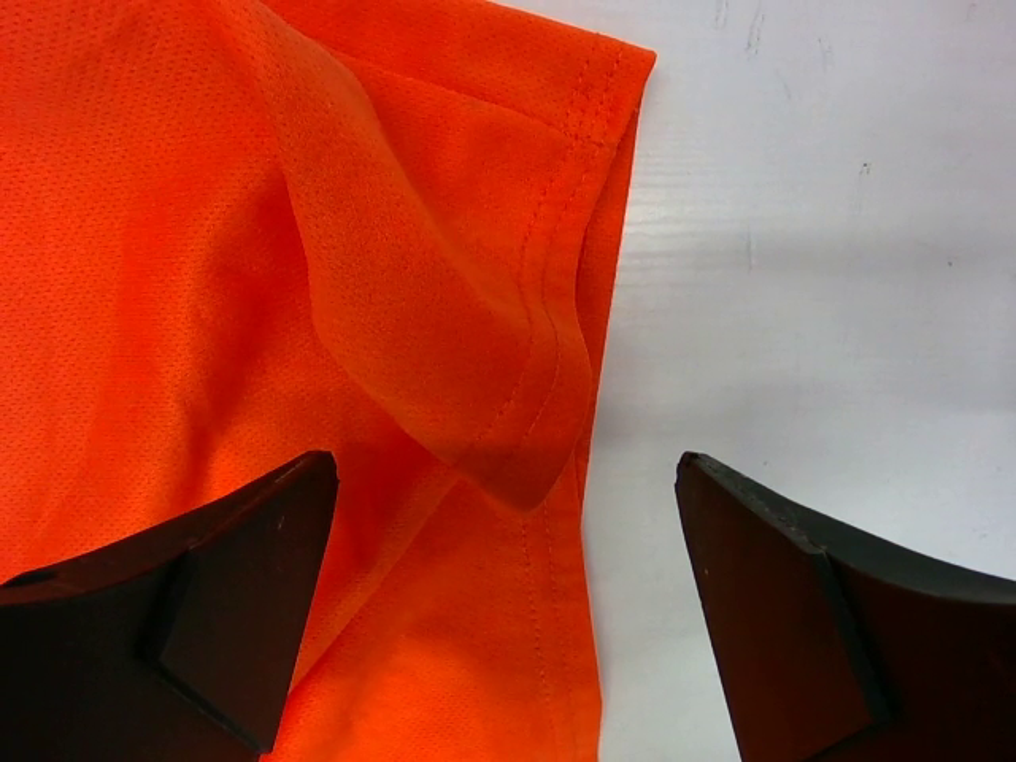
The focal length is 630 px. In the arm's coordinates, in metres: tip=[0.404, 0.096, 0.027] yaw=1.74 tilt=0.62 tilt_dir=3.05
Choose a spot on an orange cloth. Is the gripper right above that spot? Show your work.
Orange cloth: at (302, 226)
Going straight down, the gripper lands at: (502, 465)
Gap right in the picture ≈ -0.039 m
Gap up in the picture ≈ 0.056 m
Picture right, in the arm's axes = (cos(yaw), sin(yaw)) = (cos(1.74), sin(1.74)) = (-0.168, 0.986)
Picture up, in the arm's axes = (-sin(yaw), cos(yaw)) = (-0.986, -0.168)
Move = gap right × picture right + gap up × picture up = -0.039 × (-0.168, 0.986) + 0.056 × (-0.986, -0.168) = (-0.049, -0.048) m
New position = tip + move = (0.404, 0.096) + (-0.049, -0.048) = (0.355, 0.048) m
Distance to move = √((-0.049)² + (-0.048)²) = 0.069 m
Lined up (within 0.02 m)? 0.069 ≥ 0.02, so no
